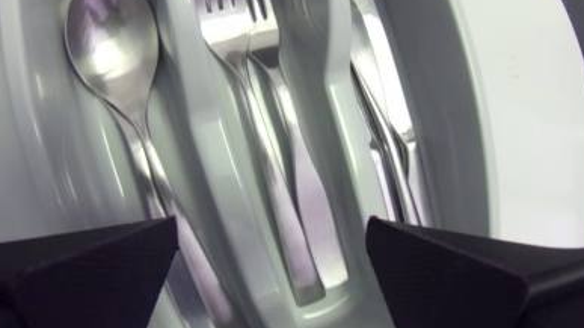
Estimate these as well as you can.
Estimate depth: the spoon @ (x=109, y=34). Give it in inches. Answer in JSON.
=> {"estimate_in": 4.9}
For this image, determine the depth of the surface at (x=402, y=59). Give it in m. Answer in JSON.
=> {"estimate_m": 0.185}
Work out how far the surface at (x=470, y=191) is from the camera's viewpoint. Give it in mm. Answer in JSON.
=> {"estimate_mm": 174}
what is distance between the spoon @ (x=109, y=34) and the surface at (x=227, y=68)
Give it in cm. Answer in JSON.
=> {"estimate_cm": 5.9}
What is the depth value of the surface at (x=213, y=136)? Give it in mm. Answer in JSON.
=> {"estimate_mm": 144}
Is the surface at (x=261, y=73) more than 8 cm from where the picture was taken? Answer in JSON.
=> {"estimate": true}
